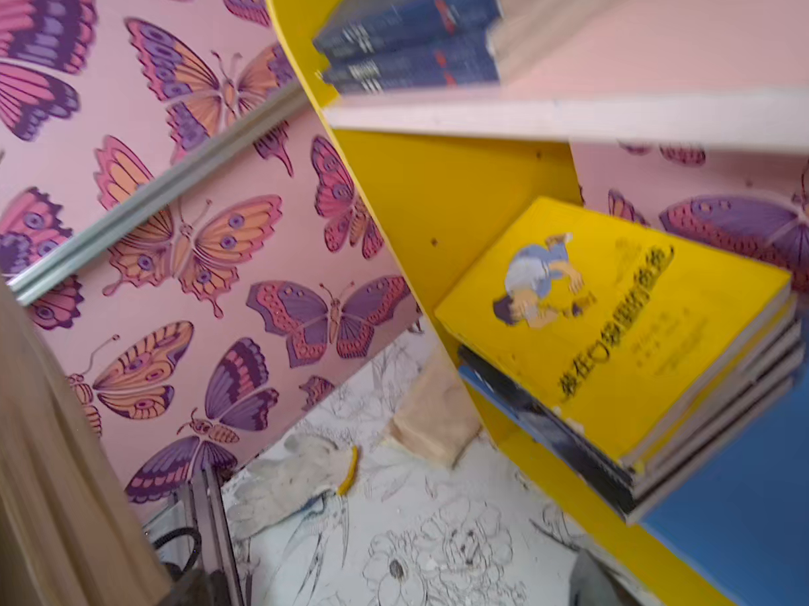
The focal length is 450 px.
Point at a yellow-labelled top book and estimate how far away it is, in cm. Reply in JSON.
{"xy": [612, 313], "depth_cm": 31.2}
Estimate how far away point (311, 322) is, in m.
0.785
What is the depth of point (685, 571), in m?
0.373
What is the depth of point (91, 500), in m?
0.135
